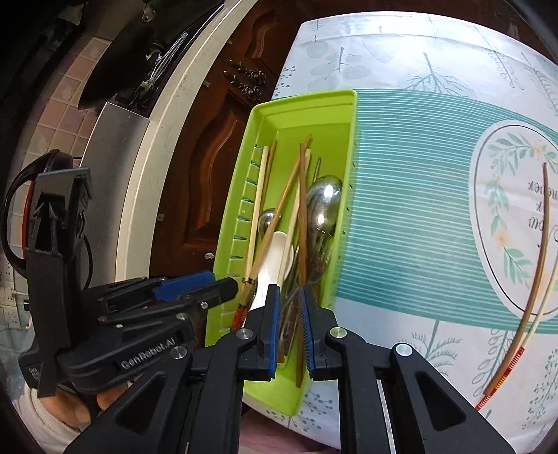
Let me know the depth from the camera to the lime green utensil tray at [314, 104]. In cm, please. 18.1
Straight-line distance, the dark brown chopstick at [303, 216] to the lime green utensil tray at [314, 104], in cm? 11.3
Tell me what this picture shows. A black gripper is over a lime green tray of spoons and chopsticks on a table with a patterned cloth, with more chopsticks lying to the right.
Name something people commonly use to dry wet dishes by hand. People commonly use a dish towel to dry wet dishes by hand.
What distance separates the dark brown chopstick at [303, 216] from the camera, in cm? 19.8
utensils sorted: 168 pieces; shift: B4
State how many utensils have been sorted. 168 pieces have been sorted.
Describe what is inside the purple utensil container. The container is lime green, not purple.
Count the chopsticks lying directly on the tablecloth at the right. There are two chopsticks on the tablecloth at the right.
